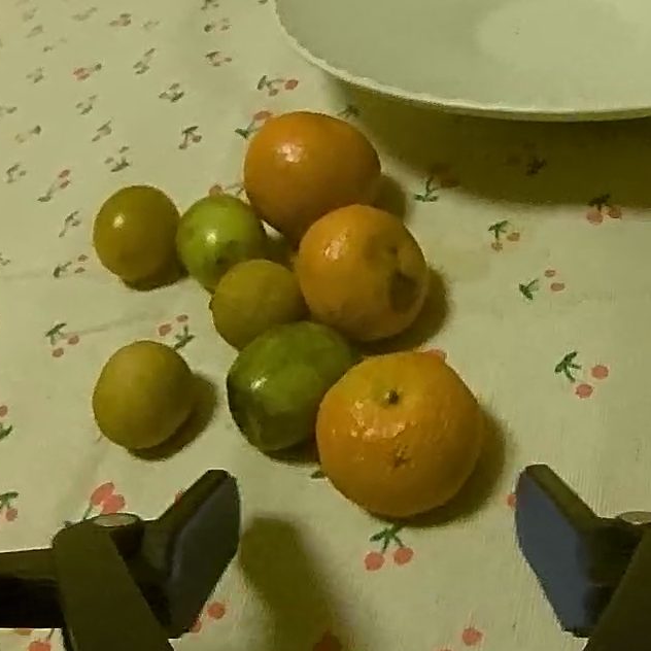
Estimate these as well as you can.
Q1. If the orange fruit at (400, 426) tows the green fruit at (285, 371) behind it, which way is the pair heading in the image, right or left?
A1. right

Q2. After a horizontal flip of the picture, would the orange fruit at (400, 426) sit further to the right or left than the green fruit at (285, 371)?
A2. left

